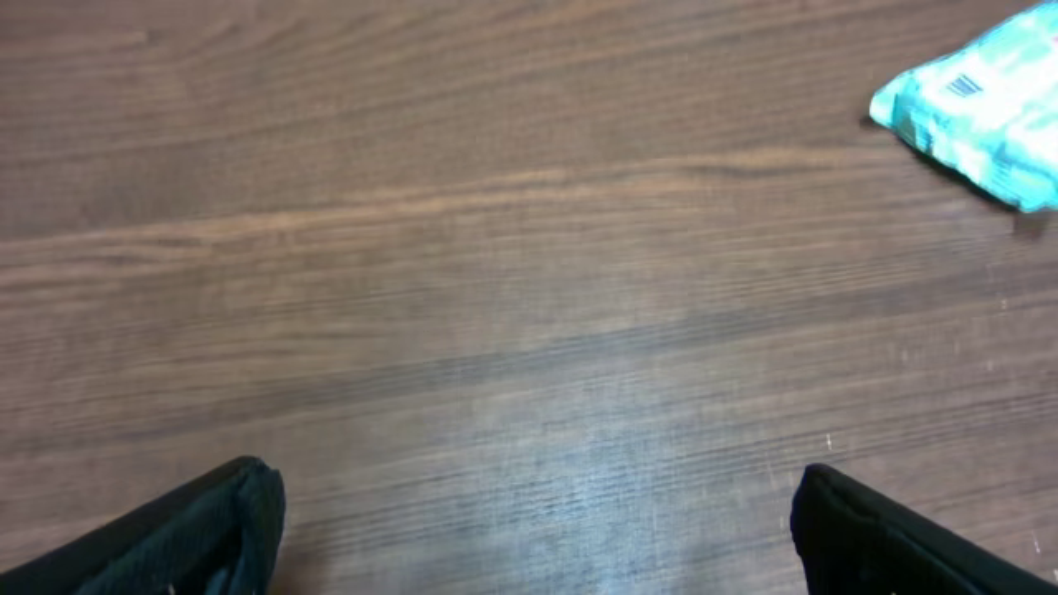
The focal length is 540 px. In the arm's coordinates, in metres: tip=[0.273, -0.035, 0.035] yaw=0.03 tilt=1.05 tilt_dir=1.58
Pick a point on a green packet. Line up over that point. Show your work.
Green packet: at (967, 106)
Going straight down, the gripper lands at: (518, 538)
Error right in the picture ~ 0.174 m
Error up in the picture ~ 0.158 m
Picture right, in the arm's axes = (cos(yaw), sin(yaw)) = (cos(0.03), sin(0.03)) = (1.000, 0.030)
Picture up, in the arm's axes = (-sin(yaw), cos(yaw)) = (-0.030, 1.000)
Move = error right * picture right + error up * picture up = 0.174 * (1.000, 0.030) + 0.158 * (-0.030, 1.000) = (0.169, 0.163) m
Goal = tip + move = (0.273, -0.035) + (0.169, 0.163) = (0.442, 0.128) m
Distance to move = sqrt(0.169**2 + 0.163**2) = 0.235 m
Lined up to begin with (within 0.02 m)? 0.235 >= 0.02, so no
